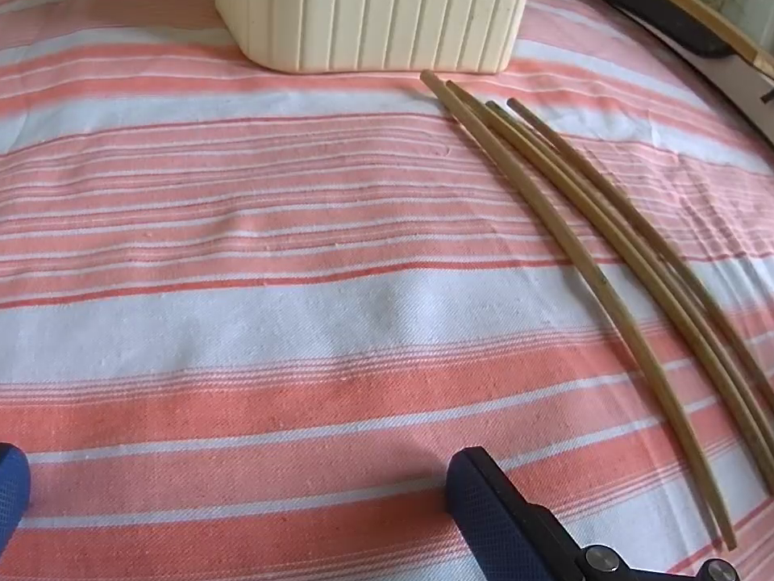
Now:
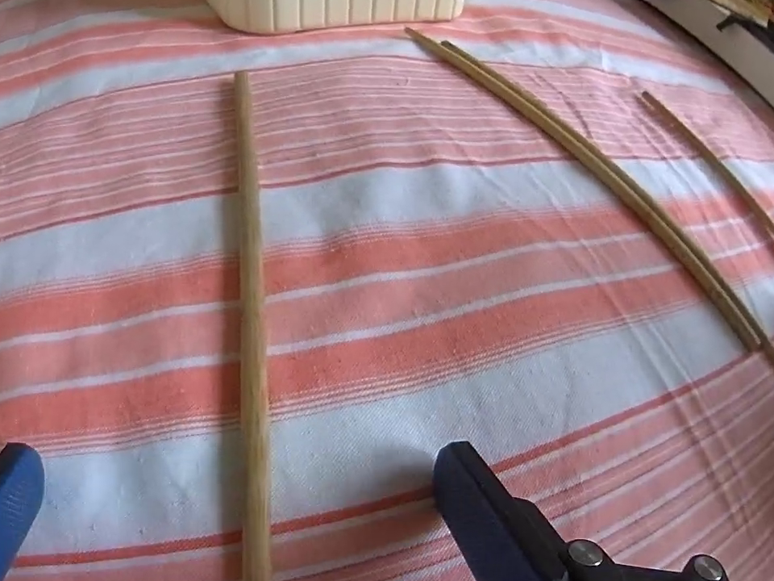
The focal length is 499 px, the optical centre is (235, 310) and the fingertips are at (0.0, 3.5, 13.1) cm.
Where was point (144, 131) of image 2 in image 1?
[135, 188]
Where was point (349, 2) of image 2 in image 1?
[387, 45]
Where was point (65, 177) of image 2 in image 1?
[37, 241]
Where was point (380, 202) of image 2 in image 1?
[406, 317]
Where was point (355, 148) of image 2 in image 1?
[382, 239]
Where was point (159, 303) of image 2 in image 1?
[128, 434]
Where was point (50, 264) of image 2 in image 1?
[7, 360]
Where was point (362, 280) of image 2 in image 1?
[375, 424]
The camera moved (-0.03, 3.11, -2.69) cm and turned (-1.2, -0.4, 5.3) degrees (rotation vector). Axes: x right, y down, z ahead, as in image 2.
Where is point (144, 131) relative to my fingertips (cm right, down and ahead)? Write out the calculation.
Match in image 1: (135, 188)
Lens distortion: too large to triangulate
Depth by eye ≈ 19.3 cm
Right of the camera ≈ -3.7 cm
Down from the camera ≈ -7.4 cm
From the fingertips = (right, down, depth) − fingertips = (-3.7, -7.4, 19.3) − (0.0, 3.5, 13.1) = (-3.7, -10.9, 6.2) cm
Would closing now pinch that exact spot? no
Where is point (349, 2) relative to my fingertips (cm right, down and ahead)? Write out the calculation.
Match in image 1: (387, 45)
Lens distortion: too large to triangulate
Depth by eye ≈ 23.4 cm
Right of the camera ≈ 6.3 cm
Down from the camera ≈ -17.1 cm
From the fingertips = (right, down, depth) − fingertips = (6.3, -17.1, 23.4) − (0.0, 3.5, 13.1) = (6.3, -20.6, 10.3) cm
Would closing now pinch that exact spot? no
